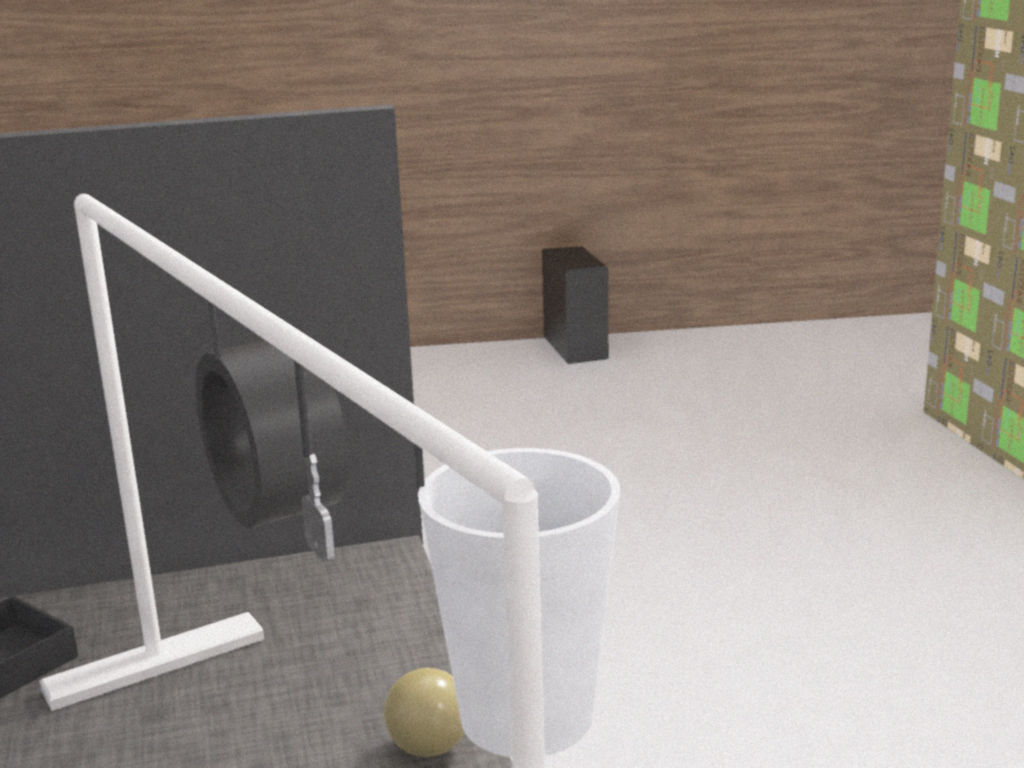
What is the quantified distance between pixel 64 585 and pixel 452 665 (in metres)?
0.733

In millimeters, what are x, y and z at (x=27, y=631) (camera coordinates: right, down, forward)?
(-379, 194, 1009)

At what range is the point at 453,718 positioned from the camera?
82.9 cm

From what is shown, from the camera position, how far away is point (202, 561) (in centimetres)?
114.8

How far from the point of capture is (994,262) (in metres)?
2.711

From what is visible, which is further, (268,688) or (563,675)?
(268,688)

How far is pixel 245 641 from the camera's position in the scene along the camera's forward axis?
0.980 m

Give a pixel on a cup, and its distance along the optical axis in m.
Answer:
(562,590), 0.456 m

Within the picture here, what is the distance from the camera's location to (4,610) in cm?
100.8

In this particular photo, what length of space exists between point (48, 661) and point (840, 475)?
6.841ft

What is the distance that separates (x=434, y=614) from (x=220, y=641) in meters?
0.166

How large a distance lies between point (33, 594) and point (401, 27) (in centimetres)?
248.8

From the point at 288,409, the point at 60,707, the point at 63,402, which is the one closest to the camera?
the point at 288,409

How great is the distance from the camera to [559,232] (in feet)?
11.620

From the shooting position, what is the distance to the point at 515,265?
11.688ft

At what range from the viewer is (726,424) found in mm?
3035

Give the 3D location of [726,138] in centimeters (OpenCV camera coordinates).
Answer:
(58.2, -66.6, 349.6)

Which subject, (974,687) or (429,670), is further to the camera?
(974,687)
